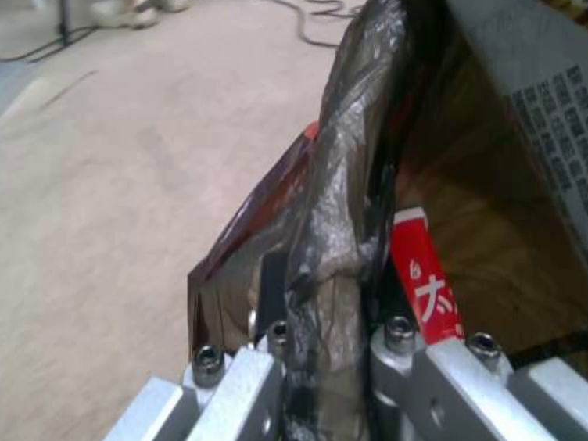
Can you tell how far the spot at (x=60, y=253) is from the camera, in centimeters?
63.4
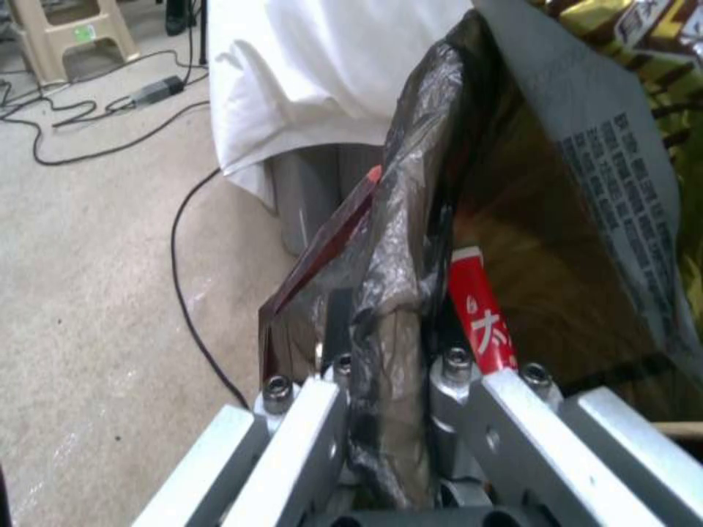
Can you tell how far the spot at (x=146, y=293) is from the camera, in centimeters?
64.5
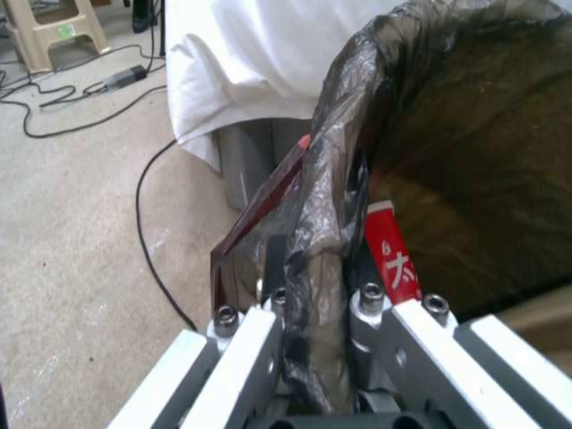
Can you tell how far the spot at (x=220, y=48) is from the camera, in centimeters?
39.7
